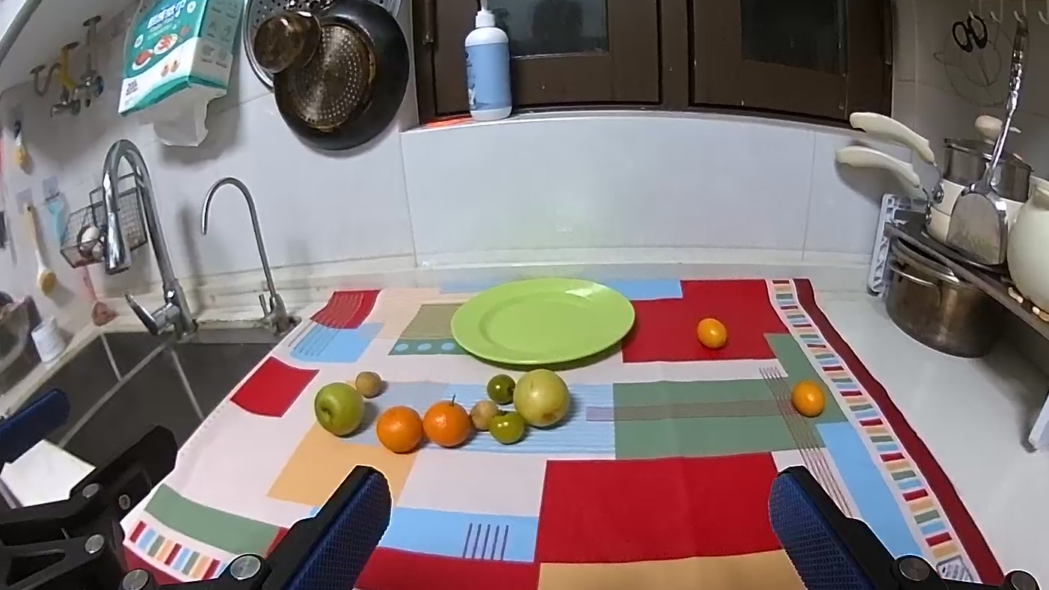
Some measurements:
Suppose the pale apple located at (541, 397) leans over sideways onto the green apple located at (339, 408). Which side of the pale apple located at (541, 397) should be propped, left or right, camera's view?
left
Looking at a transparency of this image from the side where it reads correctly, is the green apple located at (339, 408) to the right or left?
left
